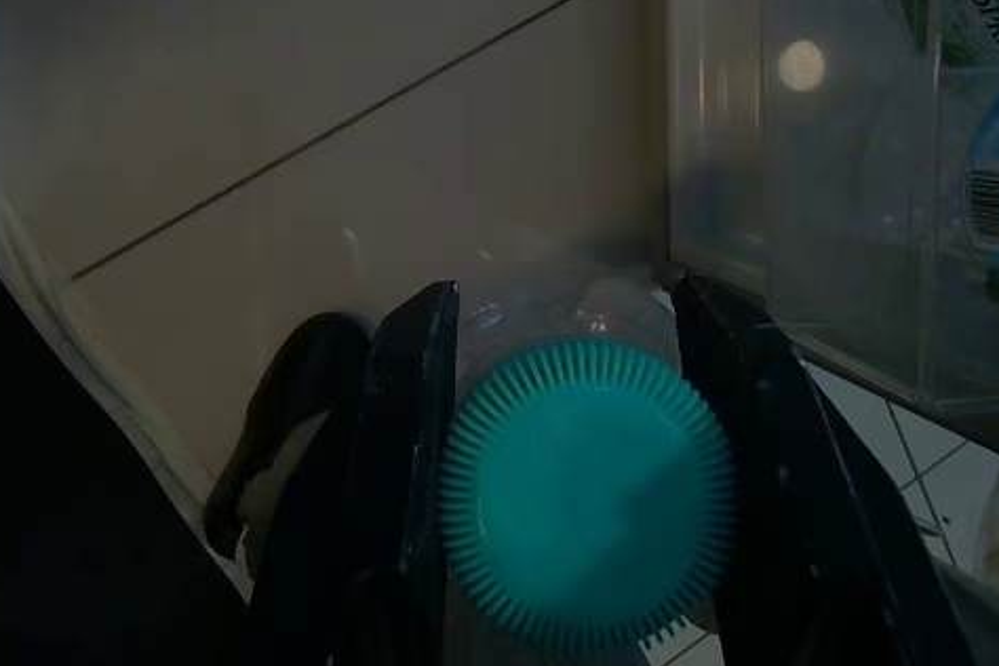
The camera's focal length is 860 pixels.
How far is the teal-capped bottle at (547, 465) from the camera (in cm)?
7.9
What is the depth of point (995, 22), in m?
0.277
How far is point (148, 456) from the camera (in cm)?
66.8
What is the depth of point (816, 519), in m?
0.071
